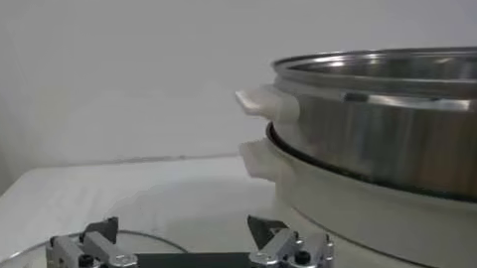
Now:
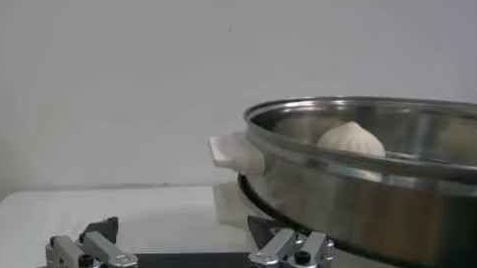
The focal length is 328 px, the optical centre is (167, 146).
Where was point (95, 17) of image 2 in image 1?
out of view
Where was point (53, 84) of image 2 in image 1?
[64, 57]
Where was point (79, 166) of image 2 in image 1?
[94, 140]
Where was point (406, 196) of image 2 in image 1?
[460, 121]
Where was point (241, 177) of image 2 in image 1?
[268, 130]
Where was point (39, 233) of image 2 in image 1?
[58, 204]
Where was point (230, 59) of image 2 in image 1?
[245, 23]
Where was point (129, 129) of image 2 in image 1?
[143, 100]
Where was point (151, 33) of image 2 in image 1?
out of view
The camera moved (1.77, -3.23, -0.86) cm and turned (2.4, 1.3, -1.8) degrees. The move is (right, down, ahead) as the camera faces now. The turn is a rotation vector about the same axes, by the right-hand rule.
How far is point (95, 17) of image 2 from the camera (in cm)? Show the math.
Match in image 1: out of view, so can't triangulate
Depth: about 61.9 cm
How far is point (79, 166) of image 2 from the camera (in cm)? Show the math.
Match in image 1: (94, 140)
Lens distortion: small
Without the rotation = (94, 140) rotated by (-2.4, -1.3, 1.8) degrees = (86, 151)
Shift in y = 151 - 166 = -15 px
Pixels from centre = 151 - 146 = 5 px
Depth = (focal length * move down - pixels from centre * move ahead) / shift = (328 * (-3.23) - 5 * (-0.86)) / (-15) = (-1059.44 - (-4.3)) / (-15) = -1055.14 / (-15) = 70.3 cm
